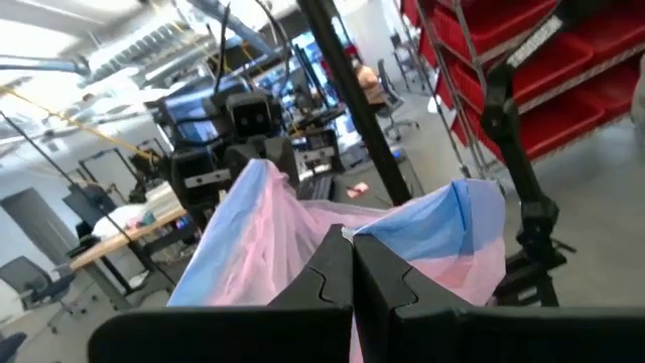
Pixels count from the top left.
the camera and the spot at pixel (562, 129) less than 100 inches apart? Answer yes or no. yes
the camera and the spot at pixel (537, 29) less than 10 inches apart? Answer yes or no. no
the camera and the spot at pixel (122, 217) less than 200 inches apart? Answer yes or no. yes
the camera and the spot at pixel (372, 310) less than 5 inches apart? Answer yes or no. yes
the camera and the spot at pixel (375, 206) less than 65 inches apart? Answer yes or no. yes
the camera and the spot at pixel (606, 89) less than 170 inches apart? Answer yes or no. yes
